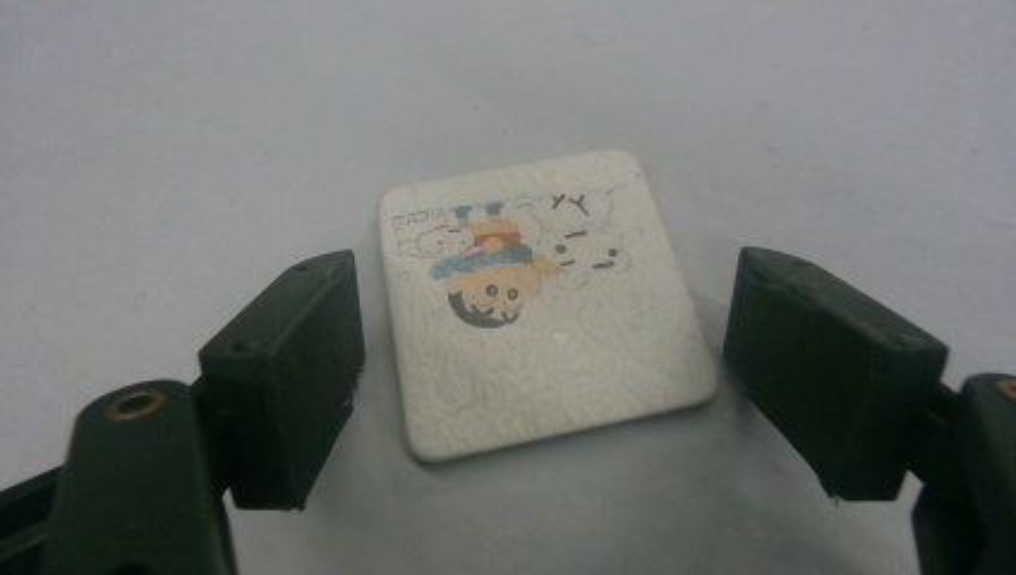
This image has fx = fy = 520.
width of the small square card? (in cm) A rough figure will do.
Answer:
Approximately 6 centimetres.
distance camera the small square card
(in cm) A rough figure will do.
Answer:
Approximately 10 centimetres.
